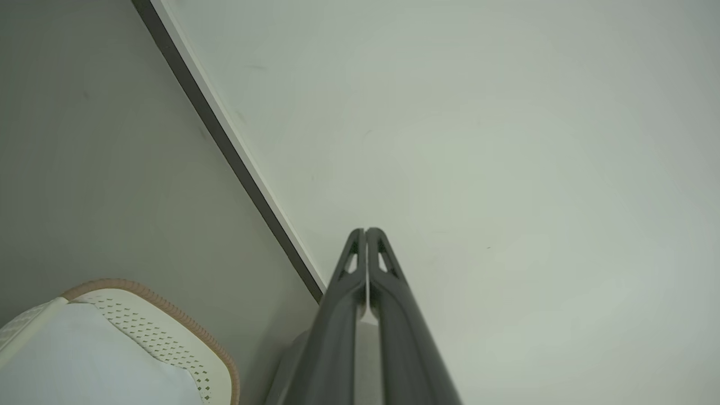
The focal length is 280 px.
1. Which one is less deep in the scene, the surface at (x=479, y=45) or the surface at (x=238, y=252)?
The surface at (x=479, y=45).
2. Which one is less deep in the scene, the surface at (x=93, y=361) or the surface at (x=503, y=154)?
The surface at (x=93, y=361).
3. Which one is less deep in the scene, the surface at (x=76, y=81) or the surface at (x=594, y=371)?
The surface at (x=76, y=81).
